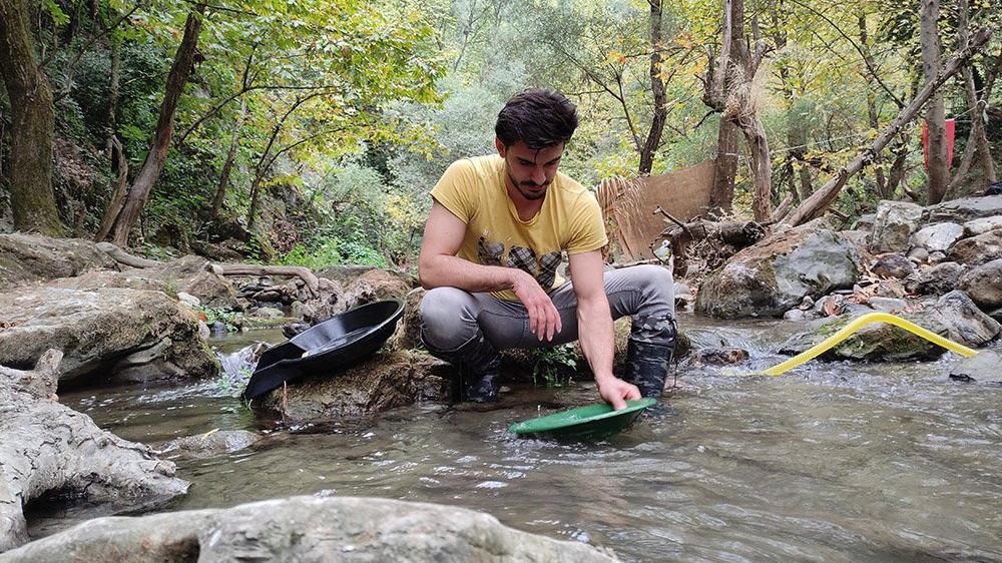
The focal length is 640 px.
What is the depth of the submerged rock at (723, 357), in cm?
419.1
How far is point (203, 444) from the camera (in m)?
2.369
